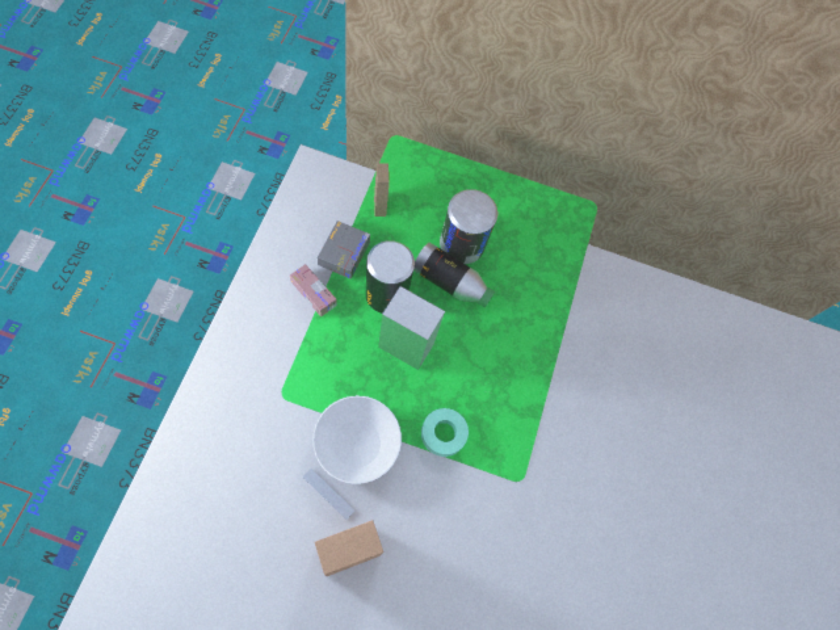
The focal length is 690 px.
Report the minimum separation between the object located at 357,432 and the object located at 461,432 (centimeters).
About 3.5 cm.
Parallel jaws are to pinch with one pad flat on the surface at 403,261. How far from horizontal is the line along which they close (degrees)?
About 89 deg.
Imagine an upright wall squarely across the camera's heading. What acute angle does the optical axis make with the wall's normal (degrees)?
About 68 deg.
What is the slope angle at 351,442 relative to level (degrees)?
About 0 deg.
